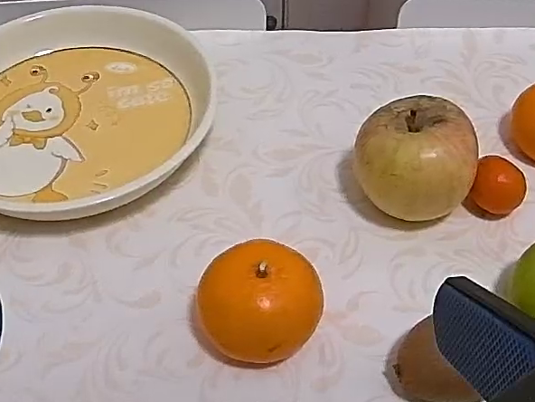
Q: Which of the brown kiwi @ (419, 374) or the large round orange @ (259, 296) does not have the other one to its right, from the camera's view?
A: the brown kiwi
Q: Rejecting the object shown lower in the frame, which of the large round orange @ (259, 296) or the brown kiwi would be chosen?
A: the large round orange
Q: To push the brown kiwi away from the large round orange @ (259, 296), which side of the brown kiwi does my hand go on, left or right, from the camera's view?
A: left
